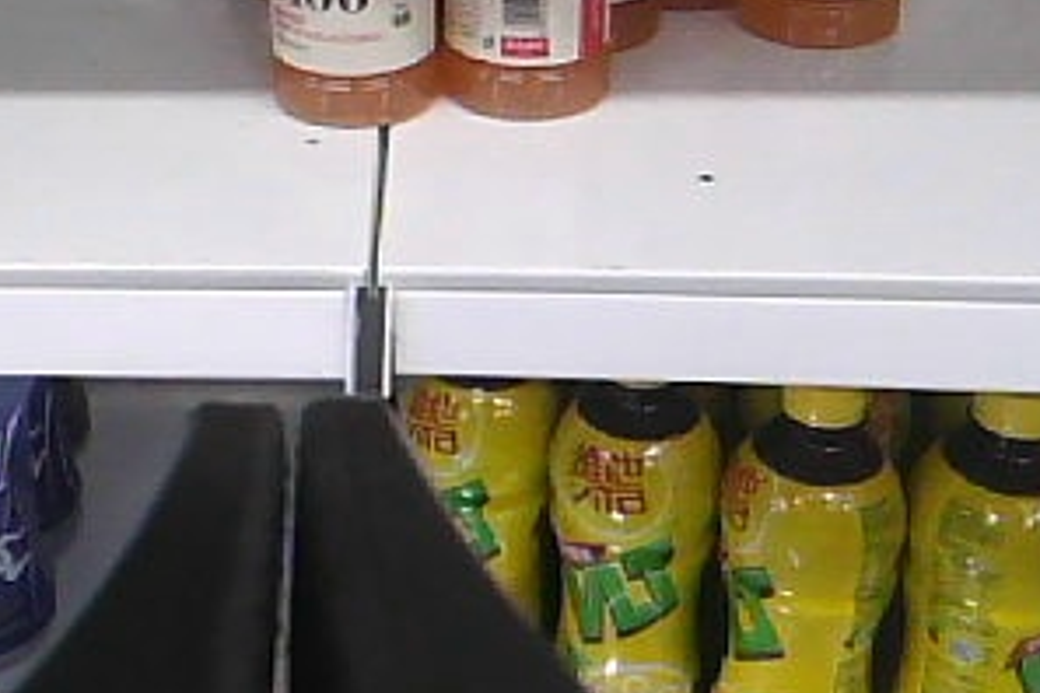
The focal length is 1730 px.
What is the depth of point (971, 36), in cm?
69.3
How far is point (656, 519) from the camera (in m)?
0.674
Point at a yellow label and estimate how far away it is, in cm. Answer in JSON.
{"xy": [632, 502], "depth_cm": 67.3}
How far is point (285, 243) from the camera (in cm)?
57.1
